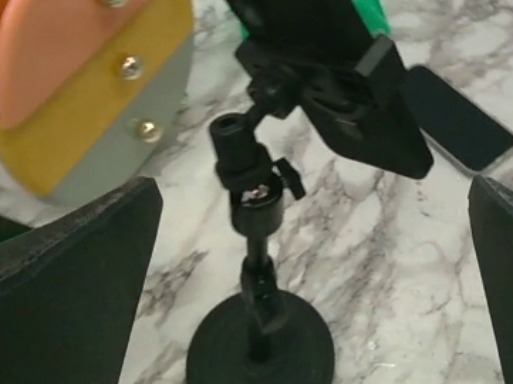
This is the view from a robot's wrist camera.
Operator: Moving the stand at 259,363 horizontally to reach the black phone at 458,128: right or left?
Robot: right
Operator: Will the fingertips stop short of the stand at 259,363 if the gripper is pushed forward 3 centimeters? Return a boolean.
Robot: True
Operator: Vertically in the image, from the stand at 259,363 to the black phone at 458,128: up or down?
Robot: up
